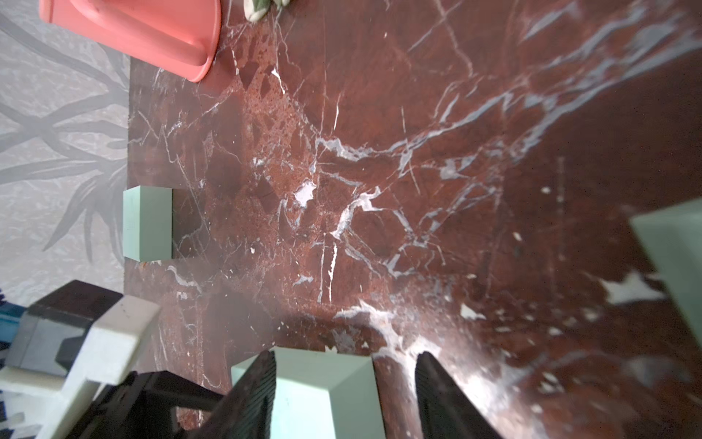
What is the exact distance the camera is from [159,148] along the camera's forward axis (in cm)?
37.8

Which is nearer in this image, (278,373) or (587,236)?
(587,236)

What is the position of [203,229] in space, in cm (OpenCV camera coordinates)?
(-15.8, 1.0, 27.8)

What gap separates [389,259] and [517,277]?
0.185ft

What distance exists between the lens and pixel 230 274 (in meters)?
0.241

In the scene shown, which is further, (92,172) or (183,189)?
(92,172)

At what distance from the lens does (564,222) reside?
90 millimetres

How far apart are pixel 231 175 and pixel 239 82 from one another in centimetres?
8.1

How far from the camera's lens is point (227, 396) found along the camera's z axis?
72 millimetres

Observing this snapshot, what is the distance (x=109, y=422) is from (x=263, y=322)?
10.0cm

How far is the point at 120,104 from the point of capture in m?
0.559

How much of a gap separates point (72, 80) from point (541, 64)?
0.781 meters

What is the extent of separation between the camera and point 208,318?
0.268 m

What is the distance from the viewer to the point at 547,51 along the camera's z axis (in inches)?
3.66

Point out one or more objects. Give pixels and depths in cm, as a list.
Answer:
- box (323, 387): 11.4 cm

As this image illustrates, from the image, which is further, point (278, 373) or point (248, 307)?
point (248, 307)

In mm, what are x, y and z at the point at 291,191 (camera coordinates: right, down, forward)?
(-39, -20, 185)

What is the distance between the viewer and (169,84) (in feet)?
1.161
